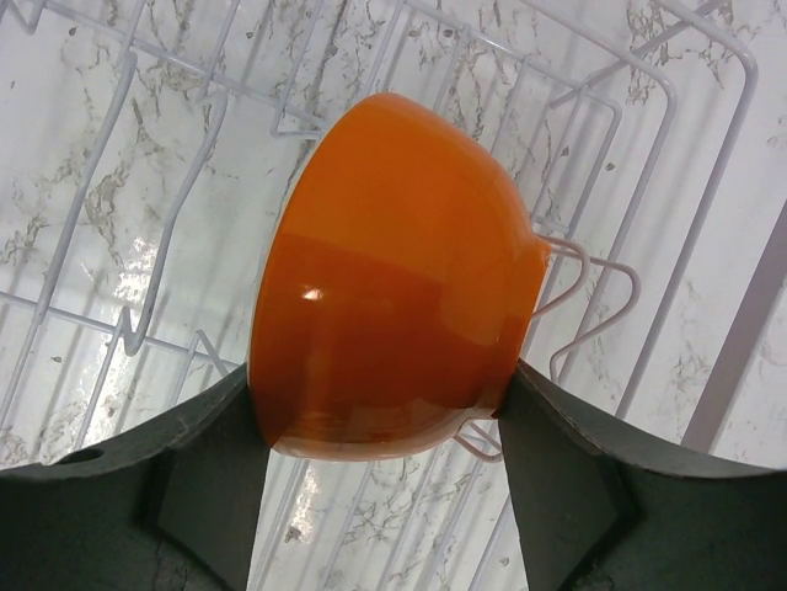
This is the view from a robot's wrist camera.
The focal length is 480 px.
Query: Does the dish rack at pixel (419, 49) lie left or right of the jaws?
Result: right
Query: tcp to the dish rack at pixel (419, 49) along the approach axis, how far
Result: 15.1 cm
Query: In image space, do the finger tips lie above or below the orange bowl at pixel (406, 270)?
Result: below
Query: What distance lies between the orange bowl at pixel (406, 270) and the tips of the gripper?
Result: 4.4 cm
